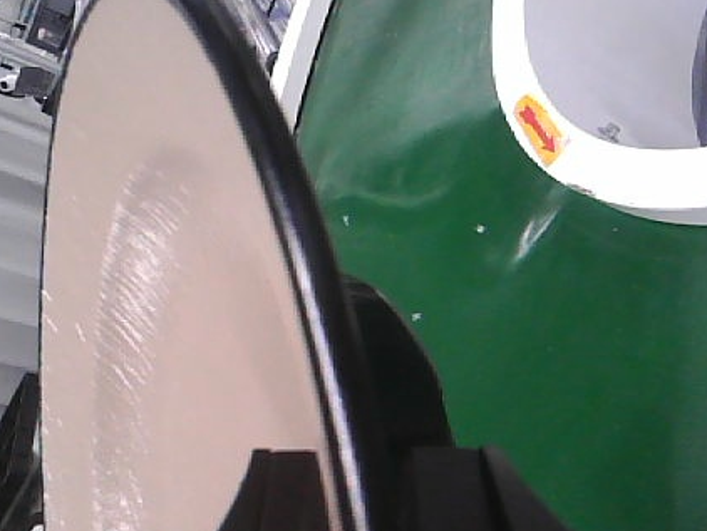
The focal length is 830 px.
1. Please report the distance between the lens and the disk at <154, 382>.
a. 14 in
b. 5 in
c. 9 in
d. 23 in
c
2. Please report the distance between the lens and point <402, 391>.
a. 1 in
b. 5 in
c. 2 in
b
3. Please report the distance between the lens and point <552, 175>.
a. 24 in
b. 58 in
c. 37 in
a
